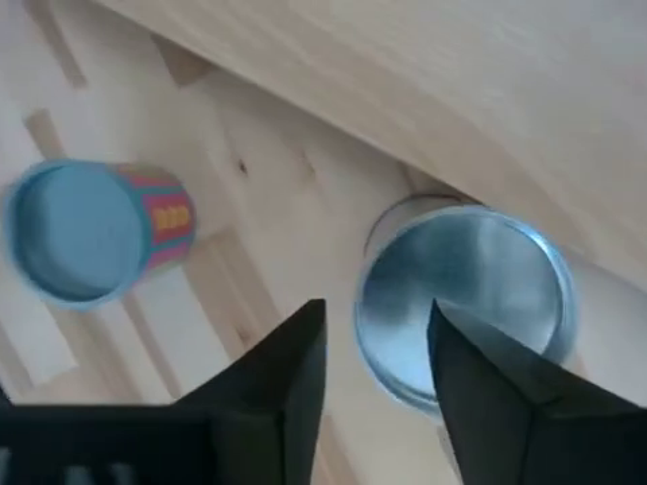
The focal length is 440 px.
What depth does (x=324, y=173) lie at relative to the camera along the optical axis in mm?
225

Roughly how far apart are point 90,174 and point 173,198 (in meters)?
0.040

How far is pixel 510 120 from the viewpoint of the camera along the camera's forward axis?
171mm

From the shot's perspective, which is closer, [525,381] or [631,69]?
[525,381]

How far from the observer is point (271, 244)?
234 millimetres

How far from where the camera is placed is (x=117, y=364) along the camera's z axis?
25.7cm

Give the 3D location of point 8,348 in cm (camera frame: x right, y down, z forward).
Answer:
(-18.7, 6.3, 26.3)

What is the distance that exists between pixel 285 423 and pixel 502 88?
15.9cm

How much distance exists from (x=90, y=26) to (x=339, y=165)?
0.480ft

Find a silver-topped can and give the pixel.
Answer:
(467, 303)

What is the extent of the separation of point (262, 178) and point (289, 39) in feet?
0.245

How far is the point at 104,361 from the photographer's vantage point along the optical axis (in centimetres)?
25.7

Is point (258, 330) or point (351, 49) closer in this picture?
point (351, 49)

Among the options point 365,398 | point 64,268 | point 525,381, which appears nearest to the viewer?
point 525,381

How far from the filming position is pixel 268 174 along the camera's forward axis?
229mm

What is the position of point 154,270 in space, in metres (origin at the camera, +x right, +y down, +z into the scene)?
(-0.082, 0.013, 0.214)

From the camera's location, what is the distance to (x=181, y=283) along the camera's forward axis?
0.243 m

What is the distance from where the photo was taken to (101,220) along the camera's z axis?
18.9cm
